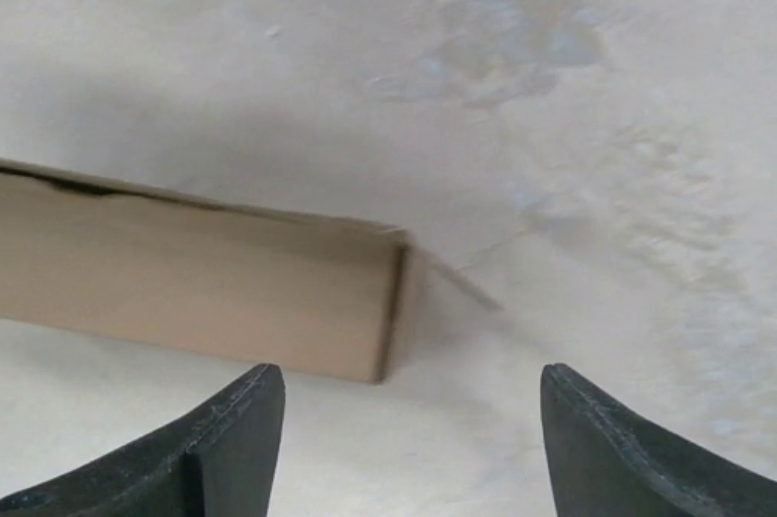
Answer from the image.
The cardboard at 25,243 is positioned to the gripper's left.
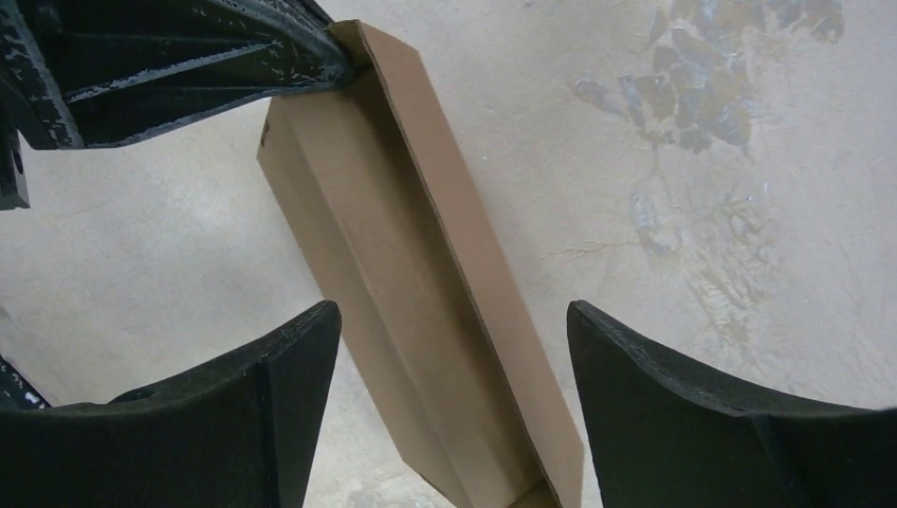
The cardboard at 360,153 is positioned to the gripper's left.
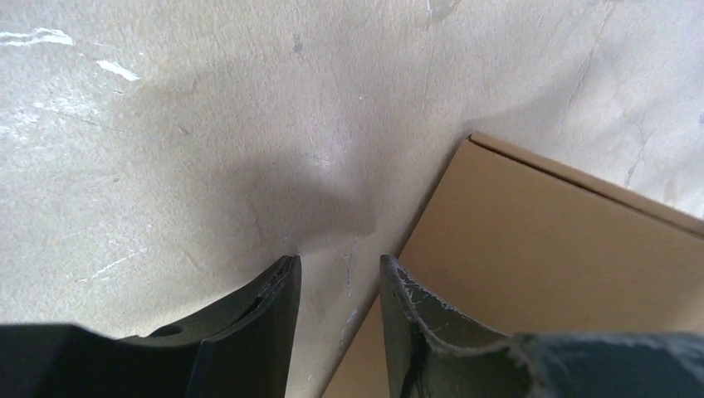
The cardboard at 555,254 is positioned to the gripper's right.
